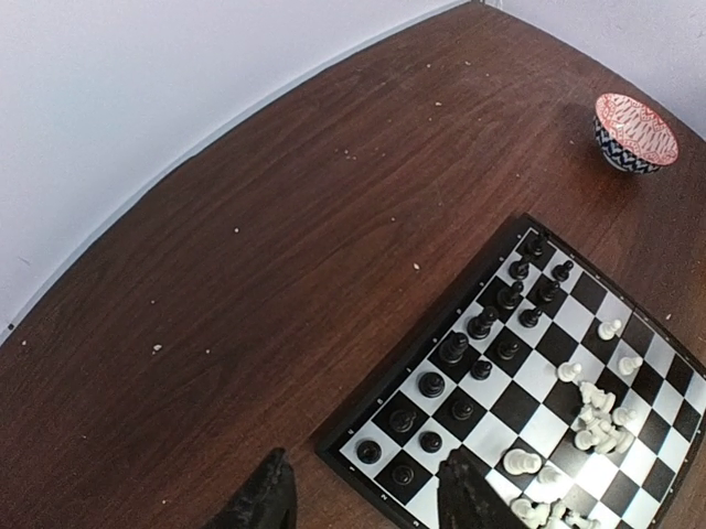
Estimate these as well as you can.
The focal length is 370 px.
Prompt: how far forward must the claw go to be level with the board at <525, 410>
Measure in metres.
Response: 0.128

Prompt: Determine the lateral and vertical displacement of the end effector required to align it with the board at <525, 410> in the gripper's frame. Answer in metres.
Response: right by 0.123, then down by 0.113

